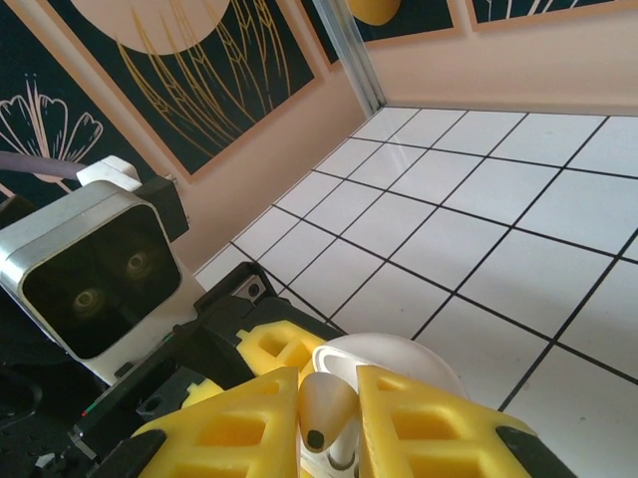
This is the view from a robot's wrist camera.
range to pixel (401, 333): 15.3 in.
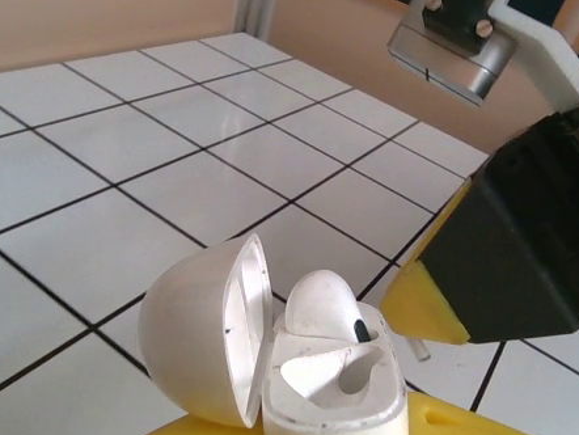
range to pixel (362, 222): 17.4 in.
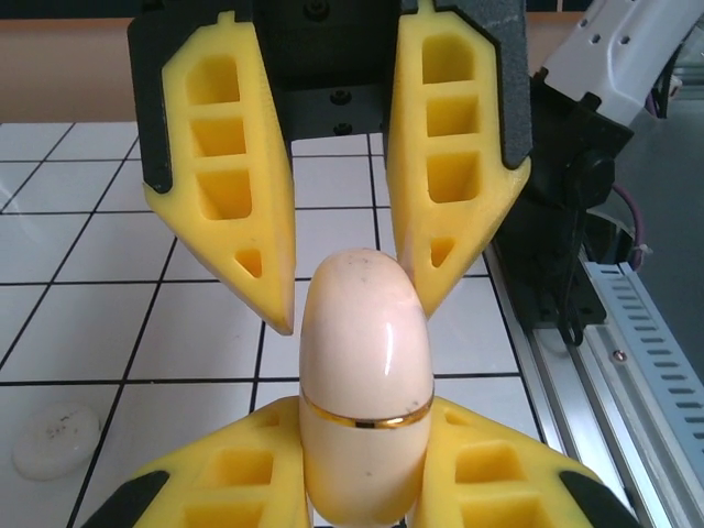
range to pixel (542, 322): 13.9 in.
